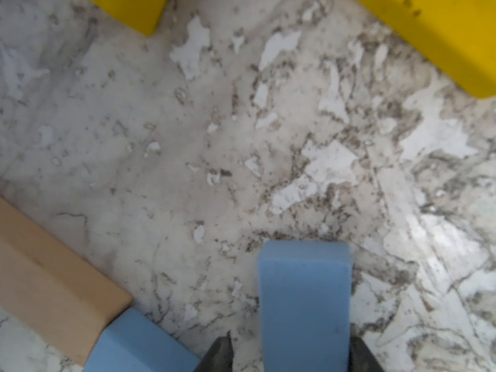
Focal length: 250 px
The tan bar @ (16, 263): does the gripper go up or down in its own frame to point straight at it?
Move up.
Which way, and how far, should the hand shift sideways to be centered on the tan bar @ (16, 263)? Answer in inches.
Roughly 4.0 inches to the left.
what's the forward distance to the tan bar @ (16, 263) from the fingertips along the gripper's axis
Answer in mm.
15 millimeters from the fingertips.
